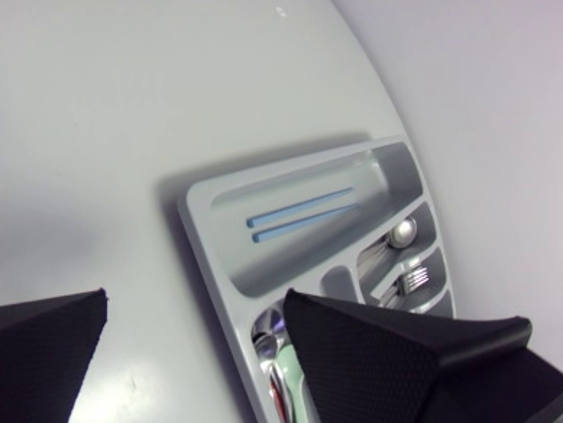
- depth of the surface at x=423, y=262 (inches): 17.6
- camera-to-surface at x=148, y=281 distance (inches): 7.6
- the surface at x=7, y=151 z distance from camera (inches): 5.7
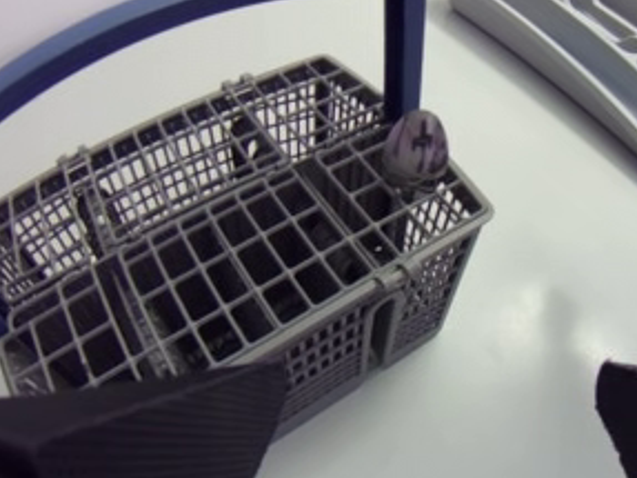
- depth of the surface at x=145, y=267 (inches): 8.1
- camera-to-surface at x=518, y=230 distance (inches): 14.1
- the surface at x=376, y=96 z distance from camera (inches): 10.2
